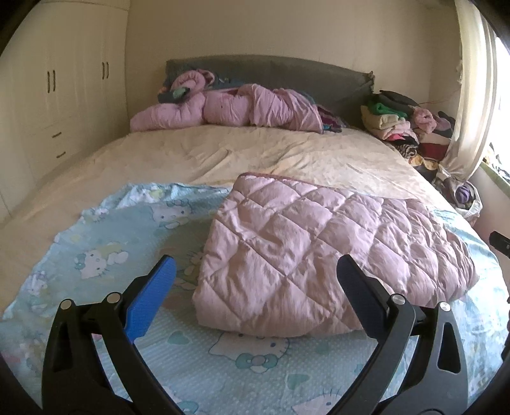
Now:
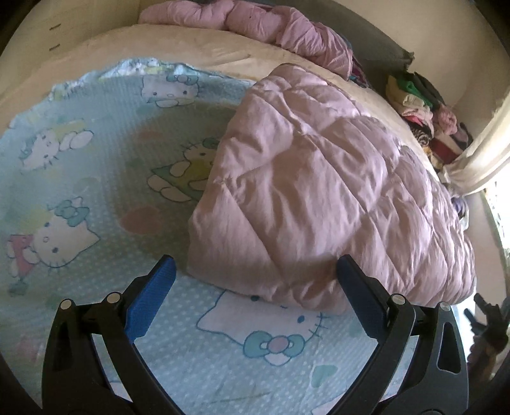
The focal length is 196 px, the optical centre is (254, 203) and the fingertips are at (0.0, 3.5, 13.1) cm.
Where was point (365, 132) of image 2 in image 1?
[293, 218]
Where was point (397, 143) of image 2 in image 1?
[333, 205]
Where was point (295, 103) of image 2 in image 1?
[243, 215]
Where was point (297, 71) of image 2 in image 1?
[248, 181]
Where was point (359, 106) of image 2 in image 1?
[300, 187]
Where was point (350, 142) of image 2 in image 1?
[276, 234]
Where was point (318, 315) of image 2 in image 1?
[286, 341]
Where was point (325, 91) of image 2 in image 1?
[266, 193]
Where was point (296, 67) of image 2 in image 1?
[248, 176]
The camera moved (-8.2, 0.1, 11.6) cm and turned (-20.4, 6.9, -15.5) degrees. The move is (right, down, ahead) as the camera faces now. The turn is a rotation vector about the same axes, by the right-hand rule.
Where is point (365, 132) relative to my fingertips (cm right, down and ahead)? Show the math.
Same point in image 1: (293, 218)
Lens distortion: too large to triangulate
Depth ≈ 16.5 cm
Right of the camera ≈ 11.2 cm
Down from the camera ≈ -7.2 cm
From the fingertips = (right, down, depth) - fingertips = (11.2, -7.2, 16.5) - (0.0, 3.5, 13.1) = (11.2, -10.7, 3.4) cm
Between the fingers? no
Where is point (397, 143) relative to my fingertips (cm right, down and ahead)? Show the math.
Same point in image 1: (333, 205)
Lens distortion: too large to triangulate
Depth ≈ 20.0 cm
Right of the camera ≈ 18.8 cm
Down from the camera ≈ -7.9 cm
From the fingertips = (right, down, depth) - fingertips = (18.8, -7.9, 20.0) - (0.0, 3.5, 13.1) = (18.8, -11.4, 6.9) cm
Between the fingers? no
